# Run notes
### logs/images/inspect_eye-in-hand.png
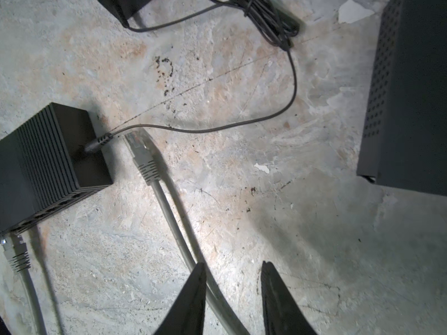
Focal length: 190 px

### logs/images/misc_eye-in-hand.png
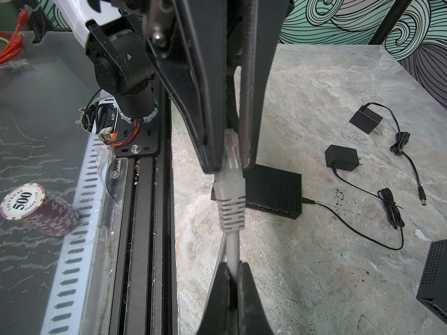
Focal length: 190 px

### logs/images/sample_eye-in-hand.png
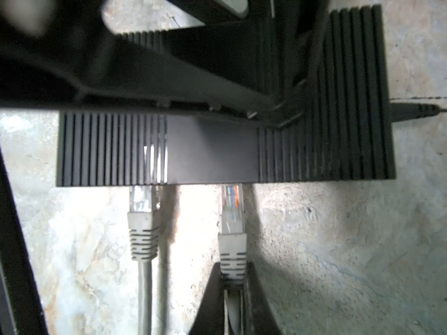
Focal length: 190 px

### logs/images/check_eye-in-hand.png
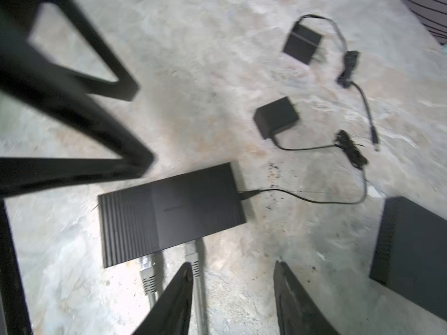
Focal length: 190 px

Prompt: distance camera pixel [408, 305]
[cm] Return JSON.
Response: {"result_cm": 21.1}

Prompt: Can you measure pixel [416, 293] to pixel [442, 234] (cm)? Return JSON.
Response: {"result_cm": 7.7}

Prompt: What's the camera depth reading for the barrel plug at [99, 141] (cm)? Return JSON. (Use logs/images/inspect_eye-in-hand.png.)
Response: {"result_cm": 14.9}

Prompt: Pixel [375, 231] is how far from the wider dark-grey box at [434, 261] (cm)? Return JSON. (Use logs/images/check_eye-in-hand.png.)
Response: {"result_cm": 5.8}

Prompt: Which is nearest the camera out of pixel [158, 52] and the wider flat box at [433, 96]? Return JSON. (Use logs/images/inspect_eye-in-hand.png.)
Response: {"result": "wider flat box at [433, 96]"}

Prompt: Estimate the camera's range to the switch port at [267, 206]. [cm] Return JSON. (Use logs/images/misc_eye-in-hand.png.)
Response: {"result_cm": 28.4}

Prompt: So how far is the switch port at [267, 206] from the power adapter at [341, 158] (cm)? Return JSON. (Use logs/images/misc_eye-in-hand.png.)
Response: {"result_cm": 17.5}

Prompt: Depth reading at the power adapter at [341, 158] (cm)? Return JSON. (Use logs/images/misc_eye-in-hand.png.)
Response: {"result_cm": 33.6}

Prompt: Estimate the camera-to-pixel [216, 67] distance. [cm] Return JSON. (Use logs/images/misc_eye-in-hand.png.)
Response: {"result_cm": 6.8}

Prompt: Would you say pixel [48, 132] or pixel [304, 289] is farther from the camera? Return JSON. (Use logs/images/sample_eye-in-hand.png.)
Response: {"result": "pixel [48, 132]"}

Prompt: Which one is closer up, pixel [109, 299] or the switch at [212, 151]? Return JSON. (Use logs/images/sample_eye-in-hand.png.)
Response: {"result": "switch at [212, 151]"}

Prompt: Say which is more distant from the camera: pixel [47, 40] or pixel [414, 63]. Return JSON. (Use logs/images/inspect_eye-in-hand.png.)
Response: {"result": "pixel [47, 40]"}

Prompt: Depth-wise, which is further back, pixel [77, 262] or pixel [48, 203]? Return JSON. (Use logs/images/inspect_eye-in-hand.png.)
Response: {"result": "pixel [77, 262]"}

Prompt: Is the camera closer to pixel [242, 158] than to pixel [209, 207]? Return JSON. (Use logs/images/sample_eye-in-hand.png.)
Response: {"result": true}

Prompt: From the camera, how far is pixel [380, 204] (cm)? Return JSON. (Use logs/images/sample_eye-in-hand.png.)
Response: {"result_cm": 9.1}

